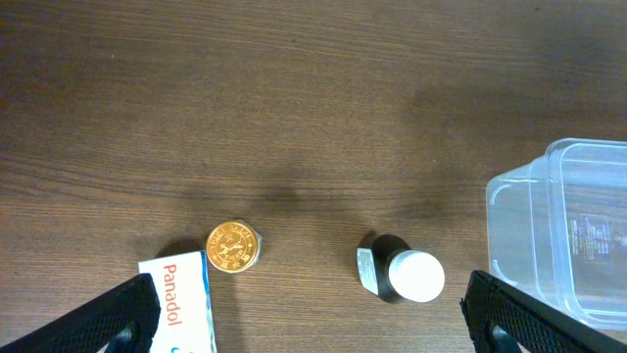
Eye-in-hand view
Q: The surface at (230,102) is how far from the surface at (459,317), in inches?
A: They're about 12.0 inches apart.
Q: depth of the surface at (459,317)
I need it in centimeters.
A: It's roughly 29.8 centimeters from the lens.
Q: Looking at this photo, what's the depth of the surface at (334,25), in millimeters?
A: I'd estimate 353 millimeters.
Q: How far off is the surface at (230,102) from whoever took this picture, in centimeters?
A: It's roughly 32.4 centimeters from the lens.
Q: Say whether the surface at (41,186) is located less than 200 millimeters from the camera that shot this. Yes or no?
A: no
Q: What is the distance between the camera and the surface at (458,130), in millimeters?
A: Close to 338 millimeters.
